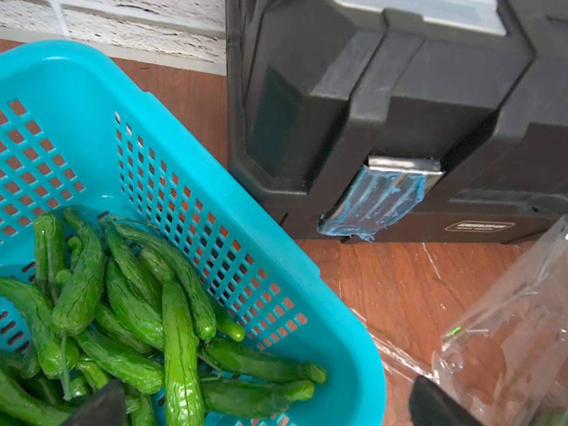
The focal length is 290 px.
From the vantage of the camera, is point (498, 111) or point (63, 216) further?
point (63, 216)

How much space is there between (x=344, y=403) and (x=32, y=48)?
24.9 cm

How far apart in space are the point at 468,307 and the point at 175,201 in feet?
0.911

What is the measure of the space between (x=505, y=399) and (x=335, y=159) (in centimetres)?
27.0

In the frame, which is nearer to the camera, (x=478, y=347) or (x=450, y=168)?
(x=450, y=168)

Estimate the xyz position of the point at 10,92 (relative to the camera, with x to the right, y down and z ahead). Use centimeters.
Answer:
(-15.9, -6.6, 16.2)

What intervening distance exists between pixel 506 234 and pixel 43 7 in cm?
50.0

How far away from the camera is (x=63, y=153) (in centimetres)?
20.3

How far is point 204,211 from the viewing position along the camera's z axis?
0.167 metres

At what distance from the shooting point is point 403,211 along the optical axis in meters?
0.175

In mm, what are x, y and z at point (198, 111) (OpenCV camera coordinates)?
(-89, -97, 296)

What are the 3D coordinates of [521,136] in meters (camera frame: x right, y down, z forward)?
(0.105, -0.032, 0.134)

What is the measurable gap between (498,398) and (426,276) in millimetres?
108

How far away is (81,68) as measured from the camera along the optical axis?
0.558 ft

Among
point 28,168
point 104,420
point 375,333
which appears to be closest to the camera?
point 104,420

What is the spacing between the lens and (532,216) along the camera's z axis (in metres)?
0.208

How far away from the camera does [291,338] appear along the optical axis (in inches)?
6.72

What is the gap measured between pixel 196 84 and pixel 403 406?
34.2 centimetres

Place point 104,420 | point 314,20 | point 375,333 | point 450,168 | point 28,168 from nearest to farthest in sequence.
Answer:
point 104,420, point 314,20, point 450,168, point 28,168, point 375,333

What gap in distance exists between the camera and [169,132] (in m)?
0.161

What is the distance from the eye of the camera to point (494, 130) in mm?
132

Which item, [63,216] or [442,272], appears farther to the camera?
[442,272]

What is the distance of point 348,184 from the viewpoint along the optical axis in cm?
15.5
